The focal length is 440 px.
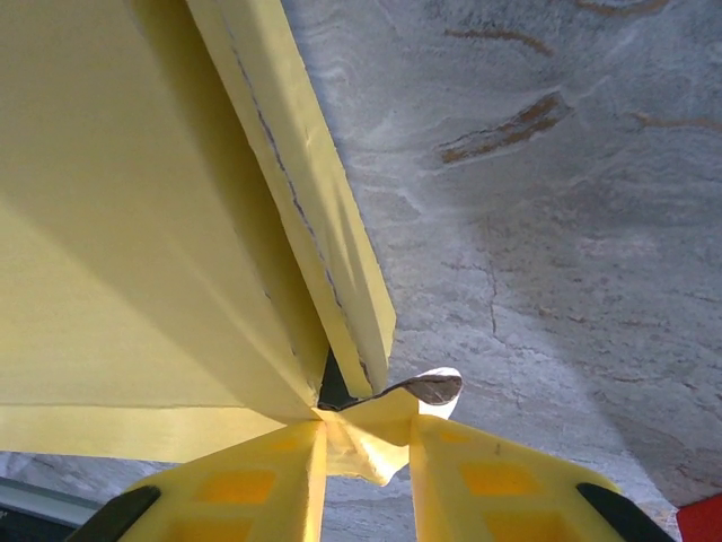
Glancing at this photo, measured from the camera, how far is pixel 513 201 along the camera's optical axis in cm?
8.9

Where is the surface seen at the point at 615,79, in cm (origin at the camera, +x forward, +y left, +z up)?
(7.3, -4.2, 3.2)

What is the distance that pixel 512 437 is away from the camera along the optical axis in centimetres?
12.5

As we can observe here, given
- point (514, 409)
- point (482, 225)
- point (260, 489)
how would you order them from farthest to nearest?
point (514, 409), point (482, 225), point (260, 489)

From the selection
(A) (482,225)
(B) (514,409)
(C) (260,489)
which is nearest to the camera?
(C) (260,489)

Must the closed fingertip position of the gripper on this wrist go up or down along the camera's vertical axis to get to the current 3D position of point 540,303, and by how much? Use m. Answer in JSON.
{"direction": "up", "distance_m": 0.028}

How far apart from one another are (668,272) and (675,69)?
3.9cm

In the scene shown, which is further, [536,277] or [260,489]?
[536,277]

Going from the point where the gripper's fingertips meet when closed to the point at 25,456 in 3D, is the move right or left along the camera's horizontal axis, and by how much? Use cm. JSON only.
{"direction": "left", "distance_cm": 19.2}

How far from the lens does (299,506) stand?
2.52 inches

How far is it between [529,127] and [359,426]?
2.67 inches

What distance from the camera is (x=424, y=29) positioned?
0.255 feet

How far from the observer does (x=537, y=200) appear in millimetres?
88

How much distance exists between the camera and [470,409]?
0.407 ft

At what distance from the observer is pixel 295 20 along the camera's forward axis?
0.273ft

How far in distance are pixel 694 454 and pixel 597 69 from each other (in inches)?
3.86

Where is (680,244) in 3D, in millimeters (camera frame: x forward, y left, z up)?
(84, -61, 5)

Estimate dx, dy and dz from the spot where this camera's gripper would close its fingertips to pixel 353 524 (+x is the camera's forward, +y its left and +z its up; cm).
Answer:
(8.5, 0.5, -6.8)

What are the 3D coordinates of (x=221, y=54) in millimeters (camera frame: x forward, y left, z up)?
(65, 21, 32)

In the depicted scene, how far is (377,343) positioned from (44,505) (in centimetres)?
31.6

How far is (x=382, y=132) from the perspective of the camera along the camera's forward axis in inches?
3.53

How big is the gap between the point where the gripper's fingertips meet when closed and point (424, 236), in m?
0.046

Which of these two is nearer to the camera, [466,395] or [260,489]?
[260,489]

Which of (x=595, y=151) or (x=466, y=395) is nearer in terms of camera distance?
(x=595, y=151)

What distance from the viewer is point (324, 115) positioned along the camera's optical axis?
9.1cm

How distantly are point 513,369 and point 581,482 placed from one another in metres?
0.050

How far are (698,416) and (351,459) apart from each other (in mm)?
83
